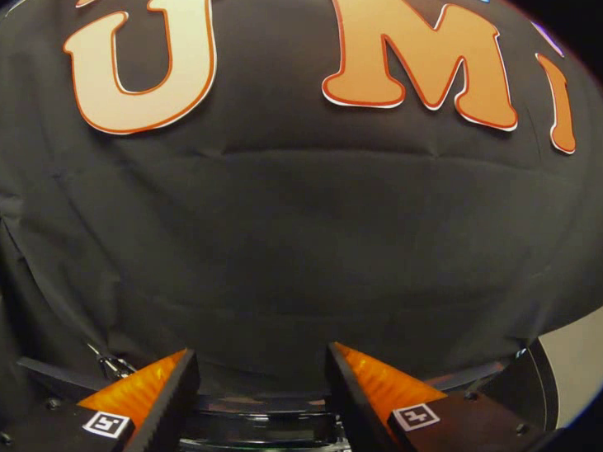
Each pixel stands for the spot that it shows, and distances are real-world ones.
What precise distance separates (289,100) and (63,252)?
58.5cm

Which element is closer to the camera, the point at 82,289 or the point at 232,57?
the point at 232,57

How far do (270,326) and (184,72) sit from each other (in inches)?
21.84

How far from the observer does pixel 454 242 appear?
16.97 inches

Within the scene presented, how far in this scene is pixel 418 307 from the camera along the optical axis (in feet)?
1.641

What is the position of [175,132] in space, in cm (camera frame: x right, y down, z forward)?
(-18.0, -16.4, 33.9)

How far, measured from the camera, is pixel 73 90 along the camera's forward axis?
0.275 m

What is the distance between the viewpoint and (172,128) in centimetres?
33.7

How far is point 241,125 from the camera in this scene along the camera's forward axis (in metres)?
0.338

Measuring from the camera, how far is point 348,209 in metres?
0.400

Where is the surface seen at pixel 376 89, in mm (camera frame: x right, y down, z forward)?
(111, -214, 308)

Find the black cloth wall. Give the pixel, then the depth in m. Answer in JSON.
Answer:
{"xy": [252, 256], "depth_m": 0.438}

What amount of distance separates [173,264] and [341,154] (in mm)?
364

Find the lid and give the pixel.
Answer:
(261, 427)

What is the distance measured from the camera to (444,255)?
44.3 centimetres

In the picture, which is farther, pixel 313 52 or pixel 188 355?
pixel 313 52

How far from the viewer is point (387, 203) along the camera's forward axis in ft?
1.300

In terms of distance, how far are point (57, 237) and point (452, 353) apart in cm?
107.9

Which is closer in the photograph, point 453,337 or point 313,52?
point 313,52
